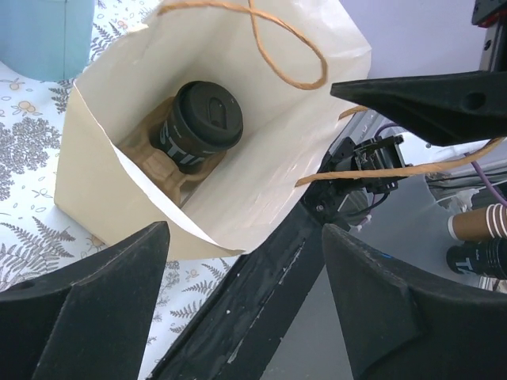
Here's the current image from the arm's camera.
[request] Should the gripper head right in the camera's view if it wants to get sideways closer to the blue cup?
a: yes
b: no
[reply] b
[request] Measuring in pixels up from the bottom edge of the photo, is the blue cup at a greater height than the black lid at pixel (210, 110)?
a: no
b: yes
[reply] b
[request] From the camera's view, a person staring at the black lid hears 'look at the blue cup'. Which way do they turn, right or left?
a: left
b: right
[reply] a
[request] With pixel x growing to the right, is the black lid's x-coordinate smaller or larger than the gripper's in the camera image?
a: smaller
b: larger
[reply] a
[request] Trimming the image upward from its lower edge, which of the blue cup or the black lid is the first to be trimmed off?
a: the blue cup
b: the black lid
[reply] b
